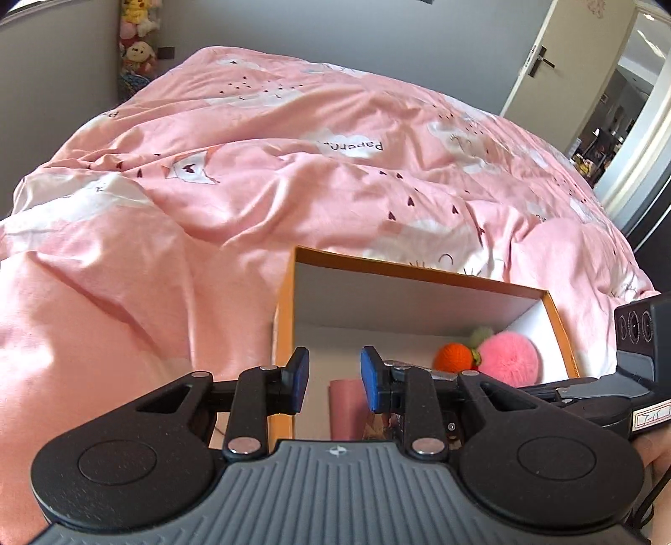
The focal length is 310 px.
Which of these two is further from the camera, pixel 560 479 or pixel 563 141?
pixel 563 141

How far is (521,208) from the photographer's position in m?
0.630

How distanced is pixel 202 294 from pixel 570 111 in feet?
8.677

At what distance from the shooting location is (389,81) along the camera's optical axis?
3.171 ft

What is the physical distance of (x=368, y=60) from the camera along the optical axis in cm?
156.7

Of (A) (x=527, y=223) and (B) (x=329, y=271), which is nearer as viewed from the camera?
(B) (x=329, y=271)

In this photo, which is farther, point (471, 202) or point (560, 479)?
point (471, 202)

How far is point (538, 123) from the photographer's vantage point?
172.5 cm

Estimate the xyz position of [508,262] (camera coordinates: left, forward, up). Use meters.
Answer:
(-0.263, 0.426, 0.028)

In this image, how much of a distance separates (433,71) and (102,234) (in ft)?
6.764

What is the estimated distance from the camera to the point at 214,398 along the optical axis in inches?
3.47

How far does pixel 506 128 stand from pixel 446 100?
29.7cm

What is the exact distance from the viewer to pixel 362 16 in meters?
1.339

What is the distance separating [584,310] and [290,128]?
587 mm

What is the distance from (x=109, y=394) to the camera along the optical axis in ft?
0.520

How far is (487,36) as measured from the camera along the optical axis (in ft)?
4.411

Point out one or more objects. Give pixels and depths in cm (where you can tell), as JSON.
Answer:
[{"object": "pink pompom", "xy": [509, 352], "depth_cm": 28.9}, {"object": "door", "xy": [541, 58], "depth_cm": 131.1}, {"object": "orange-rimmed cardboard box", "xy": [419, 278], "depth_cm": 26.6}, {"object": "orange knitted ball", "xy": [454, 356], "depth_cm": 30.9}, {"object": "pink duvet", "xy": [251, 176], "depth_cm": 39.9}, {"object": "pink notebook", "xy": [347, 402]}]

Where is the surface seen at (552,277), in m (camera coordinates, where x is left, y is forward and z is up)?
(-0.303, 0.364, 0.005)
